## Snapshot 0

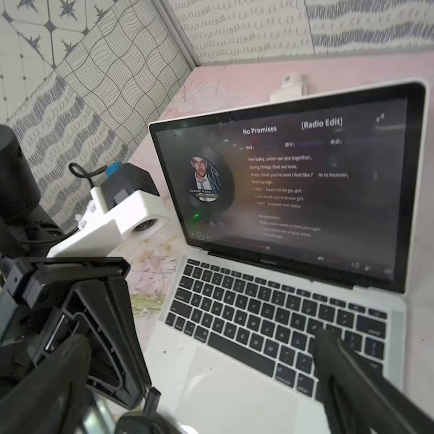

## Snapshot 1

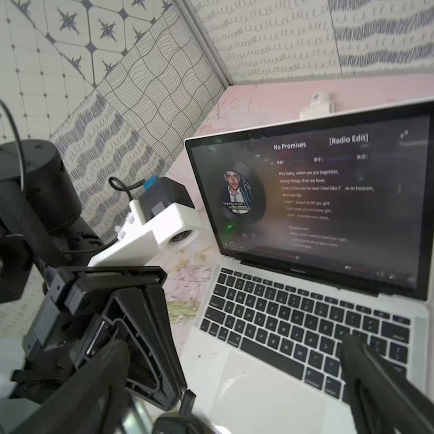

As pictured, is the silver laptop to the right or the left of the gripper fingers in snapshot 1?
right
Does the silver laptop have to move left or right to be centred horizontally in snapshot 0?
left
